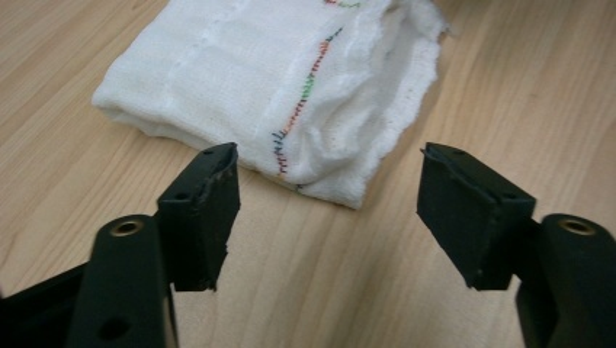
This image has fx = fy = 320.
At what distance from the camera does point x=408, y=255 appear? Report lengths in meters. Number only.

0.130

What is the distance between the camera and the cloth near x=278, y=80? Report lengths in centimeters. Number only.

14.8

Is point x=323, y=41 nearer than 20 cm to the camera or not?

Yes

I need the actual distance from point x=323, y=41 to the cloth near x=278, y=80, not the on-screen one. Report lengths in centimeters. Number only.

3.0

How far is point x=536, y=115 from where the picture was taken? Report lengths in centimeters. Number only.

14.9

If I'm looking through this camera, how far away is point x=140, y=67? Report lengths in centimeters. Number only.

16.6

